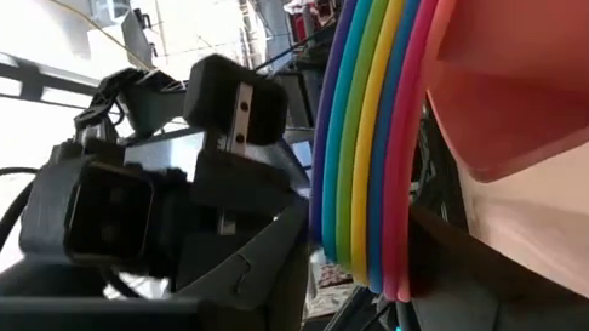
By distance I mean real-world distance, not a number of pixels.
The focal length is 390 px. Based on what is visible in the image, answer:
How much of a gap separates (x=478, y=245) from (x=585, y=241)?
0.558 ft

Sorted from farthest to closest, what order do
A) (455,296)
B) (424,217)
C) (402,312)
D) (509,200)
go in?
(402,312) → (509,200) → (424,217) → (455,296)

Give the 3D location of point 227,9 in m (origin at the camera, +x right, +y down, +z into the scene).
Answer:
(-0.725, -1.706, 4.295)

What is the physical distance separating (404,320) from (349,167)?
70.9 cm

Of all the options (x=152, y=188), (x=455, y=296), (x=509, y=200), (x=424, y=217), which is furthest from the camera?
(x=509, y=200)

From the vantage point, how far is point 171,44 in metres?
4.108

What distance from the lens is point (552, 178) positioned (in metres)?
0.219

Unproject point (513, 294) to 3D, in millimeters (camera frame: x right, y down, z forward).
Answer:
(34, 20, 58)

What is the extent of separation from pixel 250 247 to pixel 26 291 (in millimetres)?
216

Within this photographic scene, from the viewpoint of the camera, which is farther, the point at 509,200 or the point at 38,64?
the point at 38,64

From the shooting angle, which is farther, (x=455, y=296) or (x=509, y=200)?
(x=509, y=200)

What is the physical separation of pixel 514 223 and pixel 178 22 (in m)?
4.340

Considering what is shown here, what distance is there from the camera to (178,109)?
52.9 centimetres

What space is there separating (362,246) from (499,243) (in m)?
0.299

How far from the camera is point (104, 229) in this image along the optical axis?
0.209 m

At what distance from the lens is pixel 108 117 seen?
48.5 cm

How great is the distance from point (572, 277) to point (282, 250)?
223 mm

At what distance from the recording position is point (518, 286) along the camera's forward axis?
60mm

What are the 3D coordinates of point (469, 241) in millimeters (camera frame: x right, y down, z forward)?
(36, 16, 79)

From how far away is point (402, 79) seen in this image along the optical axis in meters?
0.076

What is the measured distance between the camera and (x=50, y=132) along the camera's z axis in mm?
2215

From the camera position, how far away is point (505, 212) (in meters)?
0.301

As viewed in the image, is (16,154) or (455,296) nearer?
(455,296)
